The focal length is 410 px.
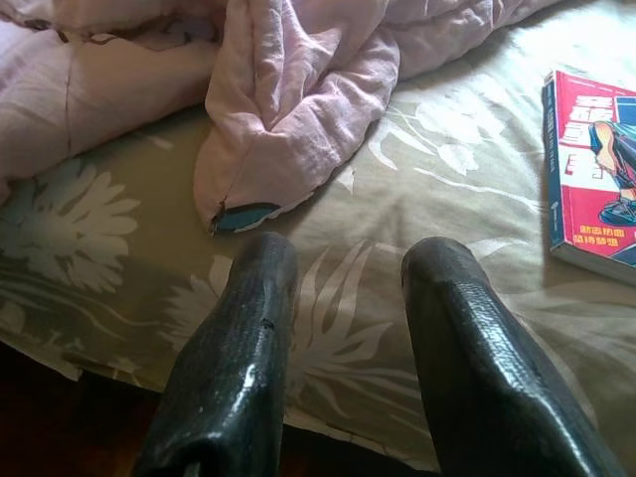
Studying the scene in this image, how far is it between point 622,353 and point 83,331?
1.184ft

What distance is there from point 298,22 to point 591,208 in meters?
0.212

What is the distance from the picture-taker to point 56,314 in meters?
0.304

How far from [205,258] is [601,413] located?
0.236m

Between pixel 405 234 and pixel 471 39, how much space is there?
0.678 feet

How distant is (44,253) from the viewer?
0.830 ft

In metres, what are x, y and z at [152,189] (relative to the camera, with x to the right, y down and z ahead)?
(-0.099, -0.031, 0.238)

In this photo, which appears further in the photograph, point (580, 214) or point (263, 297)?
point (580, 214)

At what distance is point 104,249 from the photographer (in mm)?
240

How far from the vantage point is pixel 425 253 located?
0.303 feet

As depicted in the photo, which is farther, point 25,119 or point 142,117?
point 142,117

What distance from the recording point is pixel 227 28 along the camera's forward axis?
21.7 cm

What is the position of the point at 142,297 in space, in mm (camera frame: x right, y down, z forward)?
(-115, 37, 261)

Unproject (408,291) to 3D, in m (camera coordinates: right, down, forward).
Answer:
(0.022, 0.012, 0.098)

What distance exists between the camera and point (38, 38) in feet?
0.786

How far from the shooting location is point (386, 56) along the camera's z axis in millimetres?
277

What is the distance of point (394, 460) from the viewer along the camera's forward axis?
1.049 feet

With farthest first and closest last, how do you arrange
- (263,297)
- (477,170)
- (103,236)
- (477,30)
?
(477,30) → (477,170) → (103,236) → (263,297)

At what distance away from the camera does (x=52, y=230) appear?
24.0 centimetres

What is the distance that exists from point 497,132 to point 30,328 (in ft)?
1.315

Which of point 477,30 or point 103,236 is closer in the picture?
point 103,236

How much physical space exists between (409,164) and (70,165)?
21.1 cm

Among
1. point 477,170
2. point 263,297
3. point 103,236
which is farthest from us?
point 477,170
